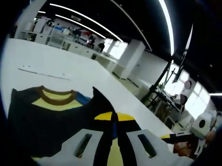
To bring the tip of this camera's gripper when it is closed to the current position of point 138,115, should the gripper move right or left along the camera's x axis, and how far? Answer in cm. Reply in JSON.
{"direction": "right", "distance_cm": 12.4}

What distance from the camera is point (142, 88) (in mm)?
1965

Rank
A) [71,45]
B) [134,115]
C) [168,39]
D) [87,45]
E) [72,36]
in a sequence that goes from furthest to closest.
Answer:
[72,36] → [87,45] → [168,39] → [71,45] → [134,115]

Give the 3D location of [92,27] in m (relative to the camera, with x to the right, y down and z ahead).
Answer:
(-1.802, -4.470, 4.721)

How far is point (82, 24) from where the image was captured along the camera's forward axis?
13.727ft

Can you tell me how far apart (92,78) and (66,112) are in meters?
0.295

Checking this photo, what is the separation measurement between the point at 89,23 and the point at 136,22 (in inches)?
167.60

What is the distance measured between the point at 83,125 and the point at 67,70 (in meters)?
0.314

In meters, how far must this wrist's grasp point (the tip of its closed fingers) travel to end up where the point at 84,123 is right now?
0.103

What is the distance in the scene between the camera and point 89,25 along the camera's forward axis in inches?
176.44

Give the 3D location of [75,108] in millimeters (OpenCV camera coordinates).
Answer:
(-113, 78, 183)

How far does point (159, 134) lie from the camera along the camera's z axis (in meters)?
0.243

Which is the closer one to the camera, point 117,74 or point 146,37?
point 146,37

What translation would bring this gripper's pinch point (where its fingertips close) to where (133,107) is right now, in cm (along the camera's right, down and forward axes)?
(11.3, 9.5, 26.3)

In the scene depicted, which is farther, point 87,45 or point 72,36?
point 72,36

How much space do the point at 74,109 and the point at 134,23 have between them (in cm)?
345.9

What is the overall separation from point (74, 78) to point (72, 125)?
0.243m

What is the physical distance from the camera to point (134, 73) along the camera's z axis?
497.6cm

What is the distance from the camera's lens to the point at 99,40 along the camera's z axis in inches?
228.21

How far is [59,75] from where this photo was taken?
268mm

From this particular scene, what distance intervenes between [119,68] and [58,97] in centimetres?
415.5

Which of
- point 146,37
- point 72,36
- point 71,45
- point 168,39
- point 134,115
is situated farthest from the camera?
point 72,36

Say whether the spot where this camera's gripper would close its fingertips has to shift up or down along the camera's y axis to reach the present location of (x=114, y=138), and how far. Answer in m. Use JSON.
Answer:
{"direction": "down", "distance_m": 0.108}

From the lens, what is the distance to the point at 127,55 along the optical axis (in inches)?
168.58

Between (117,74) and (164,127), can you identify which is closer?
(164,127)

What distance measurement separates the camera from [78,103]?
20.3 centimetres

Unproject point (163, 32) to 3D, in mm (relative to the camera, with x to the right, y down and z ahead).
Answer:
(2059, -2000, 2023)
